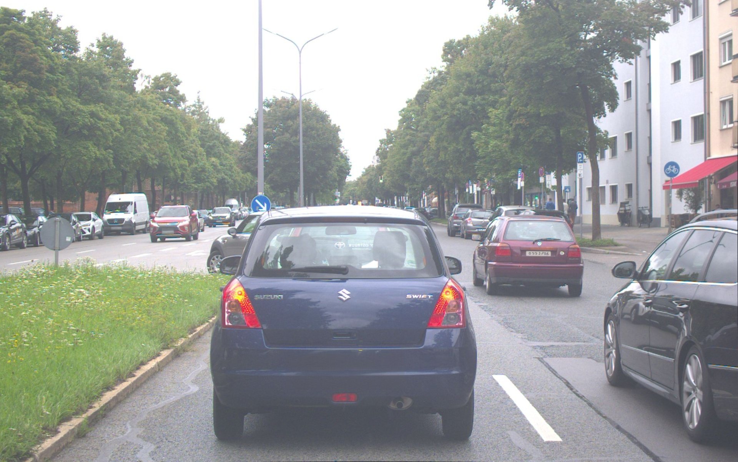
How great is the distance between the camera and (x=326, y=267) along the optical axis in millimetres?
8052

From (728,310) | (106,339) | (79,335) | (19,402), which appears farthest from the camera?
(79,335)

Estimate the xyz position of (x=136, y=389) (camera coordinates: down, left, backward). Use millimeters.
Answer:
(1253, 1789, -10225)

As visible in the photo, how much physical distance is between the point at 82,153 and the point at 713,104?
31.5 m

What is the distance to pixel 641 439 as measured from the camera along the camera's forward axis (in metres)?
8.59

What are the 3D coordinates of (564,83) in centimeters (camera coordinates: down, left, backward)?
(-486, -677, -4508)

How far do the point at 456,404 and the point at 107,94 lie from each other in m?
65.4

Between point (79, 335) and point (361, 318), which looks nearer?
point (361, 318)

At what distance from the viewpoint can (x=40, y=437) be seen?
752 centimetres

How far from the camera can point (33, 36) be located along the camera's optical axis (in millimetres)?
61839

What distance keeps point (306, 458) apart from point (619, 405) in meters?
3.21

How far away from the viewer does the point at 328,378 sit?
307 inches

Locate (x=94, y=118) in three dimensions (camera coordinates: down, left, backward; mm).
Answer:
(-5504, 14062, -68027)

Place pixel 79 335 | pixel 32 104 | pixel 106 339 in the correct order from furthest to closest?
pixel 32 104 → pixel 79 335 → pixel 106 339

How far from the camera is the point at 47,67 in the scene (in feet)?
201

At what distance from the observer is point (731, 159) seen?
5610 centimetres

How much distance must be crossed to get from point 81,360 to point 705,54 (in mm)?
56006

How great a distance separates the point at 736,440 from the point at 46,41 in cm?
5980

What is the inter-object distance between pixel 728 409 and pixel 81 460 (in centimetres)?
387

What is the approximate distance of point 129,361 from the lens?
10.7 m

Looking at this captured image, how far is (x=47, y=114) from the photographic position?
6159cm

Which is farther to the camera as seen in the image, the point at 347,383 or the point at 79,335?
the point at 79,335
